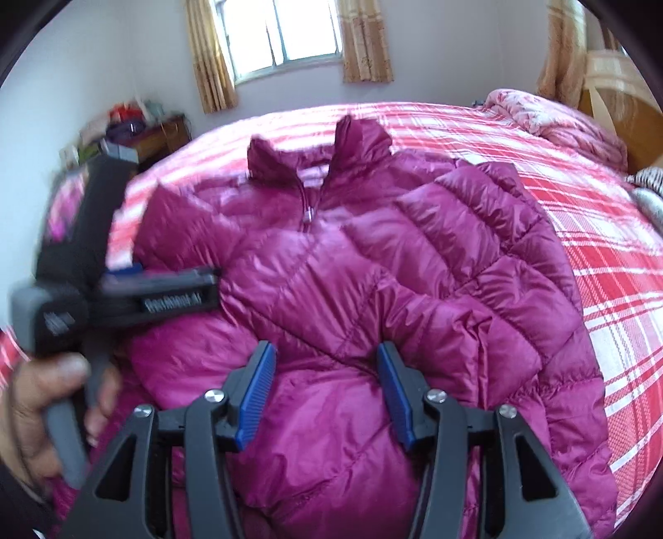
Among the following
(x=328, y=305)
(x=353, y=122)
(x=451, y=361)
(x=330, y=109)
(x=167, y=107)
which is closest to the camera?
(x=451, y=361)

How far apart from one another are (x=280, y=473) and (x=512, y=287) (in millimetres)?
146

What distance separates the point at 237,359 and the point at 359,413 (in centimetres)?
6.4

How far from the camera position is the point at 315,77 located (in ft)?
4.911

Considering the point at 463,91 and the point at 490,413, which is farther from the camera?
the point at 463,91

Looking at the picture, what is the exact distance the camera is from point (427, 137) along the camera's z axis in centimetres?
41.8

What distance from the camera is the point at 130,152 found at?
9.7 centimetres

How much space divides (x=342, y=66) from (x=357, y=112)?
1224 mm

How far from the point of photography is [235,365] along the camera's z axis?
0.114m

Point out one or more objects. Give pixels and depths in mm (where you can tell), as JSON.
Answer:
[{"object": "jacket", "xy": [356, 257], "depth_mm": 141}, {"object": "bed", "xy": [613, 265]}]

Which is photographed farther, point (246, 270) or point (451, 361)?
point (246, 270)

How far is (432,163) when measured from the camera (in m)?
0.231

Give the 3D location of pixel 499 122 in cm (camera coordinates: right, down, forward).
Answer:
(60.4, -55.0, 57.6)

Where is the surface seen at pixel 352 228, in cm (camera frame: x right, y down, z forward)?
(1.9, -3.6, 16.2)

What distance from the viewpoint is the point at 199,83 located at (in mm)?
1477

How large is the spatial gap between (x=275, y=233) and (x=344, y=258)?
5.8 cm

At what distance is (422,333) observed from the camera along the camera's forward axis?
0.112 m

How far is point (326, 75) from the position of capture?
1.474 meters
